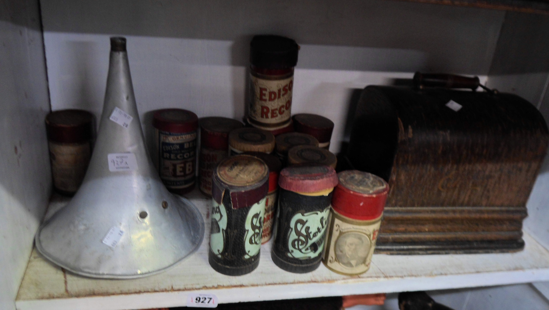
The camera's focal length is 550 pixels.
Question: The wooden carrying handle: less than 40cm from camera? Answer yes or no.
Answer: No.

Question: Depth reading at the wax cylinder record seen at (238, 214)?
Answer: About 63.8cm.

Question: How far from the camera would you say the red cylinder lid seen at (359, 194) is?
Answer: About 65.8cm.

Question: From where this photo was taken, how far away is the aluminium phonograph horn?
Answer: About 66.6cm.

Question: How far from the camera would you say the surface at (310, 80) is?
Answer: About 86.9cm.

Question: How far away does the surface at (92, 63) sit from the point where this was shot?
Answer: About 79.2cm.

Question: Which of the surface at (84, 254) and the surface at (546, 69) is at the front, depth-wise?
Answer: The surface at (84, 254).

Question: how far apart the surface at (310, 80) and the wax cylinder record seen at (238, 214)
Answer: About 31.2cm.

